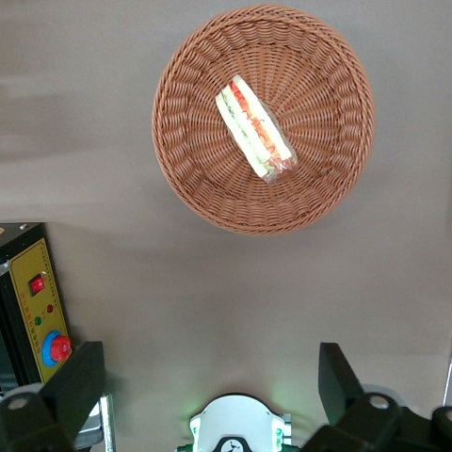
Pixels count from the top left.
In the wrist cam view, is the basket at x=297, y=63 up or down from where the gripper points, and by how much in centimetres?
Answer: You need 22.0 cm up.
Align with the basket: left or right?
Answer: For the basket, it's right.
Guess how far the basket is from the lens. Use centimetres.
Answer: 49.0 cm.
